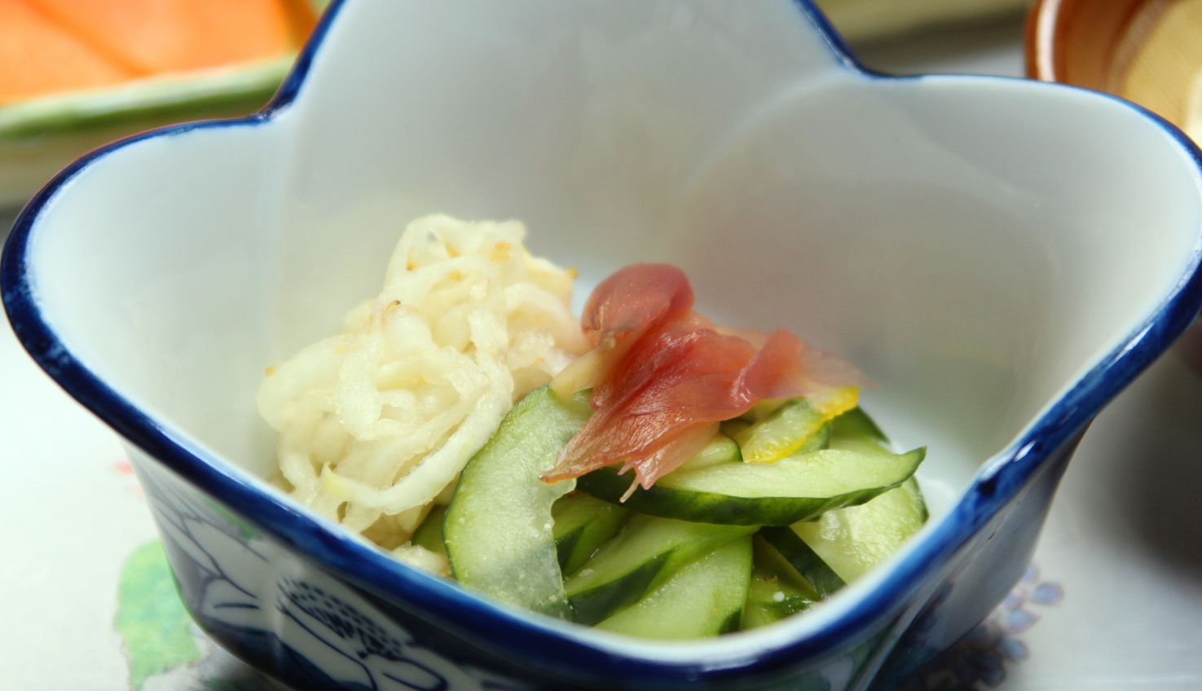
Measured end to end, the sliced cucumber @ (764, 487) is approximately 0.030 meters.
